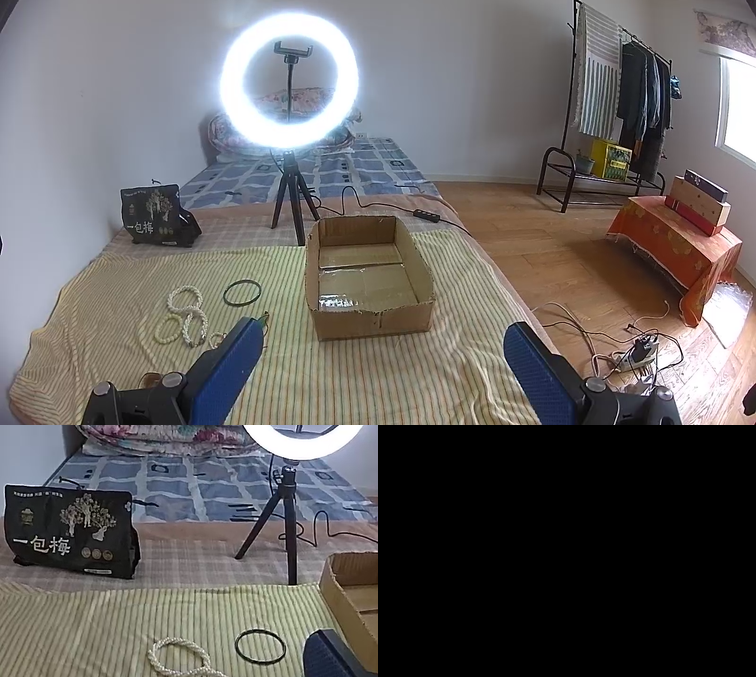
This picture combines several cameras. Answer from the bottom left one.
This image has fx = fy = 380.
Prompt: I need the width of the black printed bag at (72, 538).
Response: Maybe 15.0 cm.

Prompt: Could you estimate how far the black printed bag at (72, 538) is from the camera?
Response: 63.9 cm, roughly.

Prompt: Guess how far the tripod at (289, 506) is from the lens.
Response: Depth: 61.5 cm.

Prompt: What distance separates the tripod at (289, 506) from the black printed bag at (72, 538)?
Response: Around 37.3 cm, point to point.

